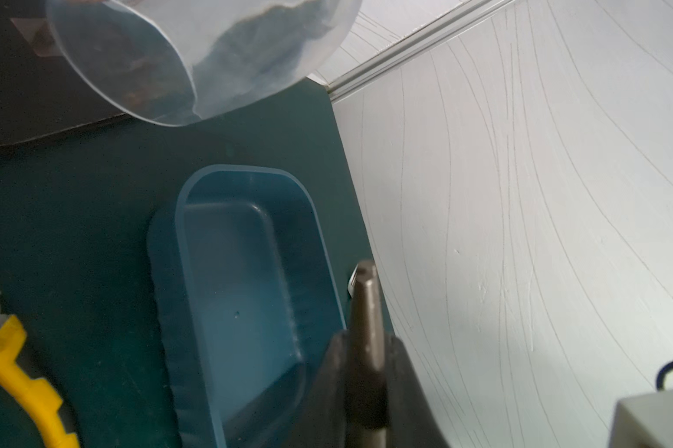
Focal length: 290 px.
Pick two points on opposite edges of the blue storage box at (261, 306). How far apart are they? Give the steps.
Physical size ≈ 15.9 cm
Endpoints: (160, 324), (336, 294)
Size in the image = sqrt((336 - 160)^2 + (324 - 294)^2) = 179 px
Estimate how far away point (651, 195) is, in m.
0.449
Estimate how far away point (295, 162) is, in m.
0.457
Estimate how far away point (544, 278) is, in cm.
50.4
